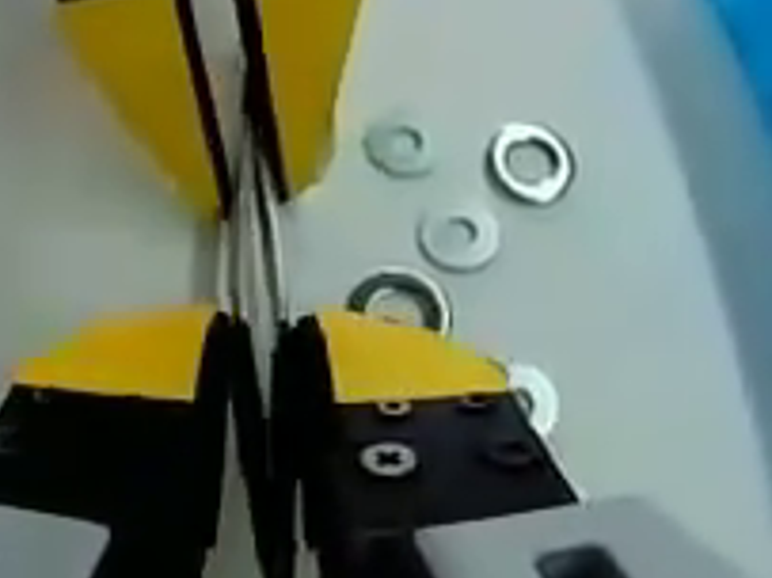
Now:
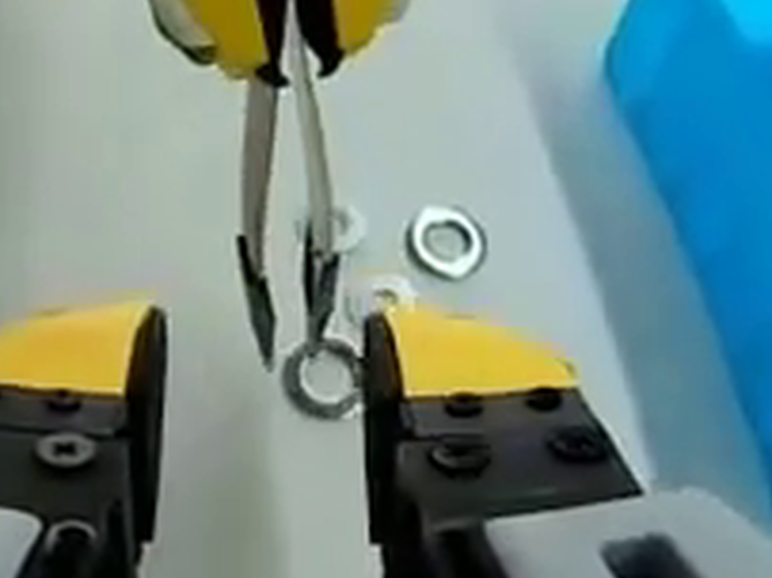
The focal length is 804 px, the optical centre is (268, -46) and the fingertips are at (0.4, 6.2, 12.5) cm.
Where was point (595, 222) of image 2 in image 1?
[694, 139]
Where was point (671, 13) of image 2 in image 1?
out of view
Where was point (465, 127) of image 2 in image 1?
[547, 35]
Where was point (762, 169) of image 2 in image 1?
out of view
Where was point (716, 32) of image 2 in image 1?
out of view
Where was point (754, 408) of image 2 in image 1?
out of view
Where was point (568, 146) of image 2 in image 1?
[663, 49]
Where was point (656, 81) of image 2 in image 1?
out of view
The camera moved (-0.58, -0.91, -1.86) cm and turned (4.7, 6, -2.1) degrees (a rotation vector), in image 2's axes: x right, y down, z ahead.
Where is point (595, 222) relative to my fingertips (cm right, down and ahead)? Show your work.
Match in image 1: (694, 139)
Lens distortion: too large to triangulate
Depth ~ 18.6 cm
Right of the camera ~ 8.4 cm
Down from the camera ~ 6.9 cm
From the fingertips = (right, down, depth) - fingertips = (8.4, 6.9, 18.6) - (0.4, 6.2, 12.5) = (8.0, 0.7, 6.1) cm
Between the fingers? no
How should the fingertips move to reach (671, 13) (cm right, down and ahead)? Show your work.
Match in image 1: out of view, so can't triangulate
Depth ~ 19.2 cm
Right of the camera ~ 10.6 cm
Down from the camera ~ 1.6 cm
From the fingertips = (right, down, depth) - fingertips = (10.6, 1.6, 19.2) - (0.4, 6.2, 12.5) = (10.2, -4.6, 6.7) cm
Between the fingers? no
